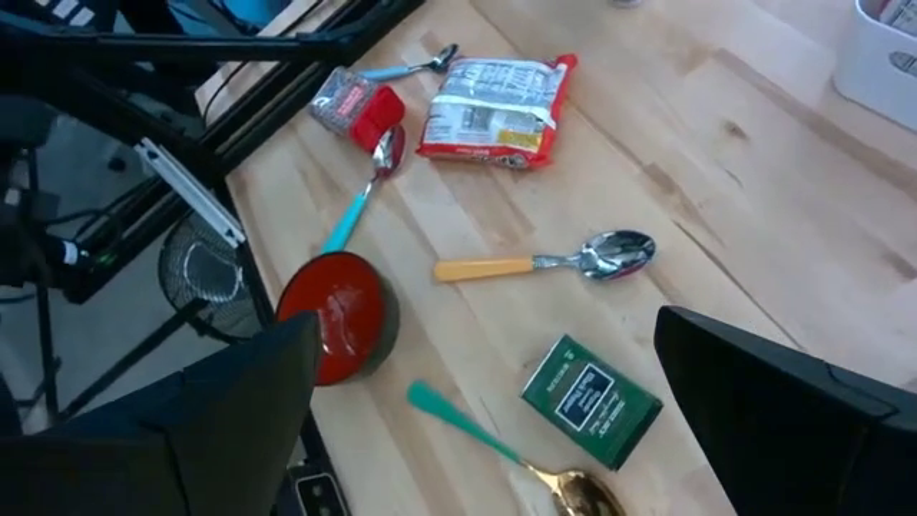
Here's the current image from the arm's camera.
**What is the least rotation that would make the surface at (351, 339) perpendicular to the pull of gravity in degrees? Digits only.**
12

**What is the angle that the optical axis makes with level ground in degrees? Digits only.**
61

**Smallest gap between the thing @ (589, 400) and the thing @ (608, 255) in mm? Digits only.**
51

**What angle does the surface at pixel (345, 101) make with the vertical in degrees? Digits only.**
88

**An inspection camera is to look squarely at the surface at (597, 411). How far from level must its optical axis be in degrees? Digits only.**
87

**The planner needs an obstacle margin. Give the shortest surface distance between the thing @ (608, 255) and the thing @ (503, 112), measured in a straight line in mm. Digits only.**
73

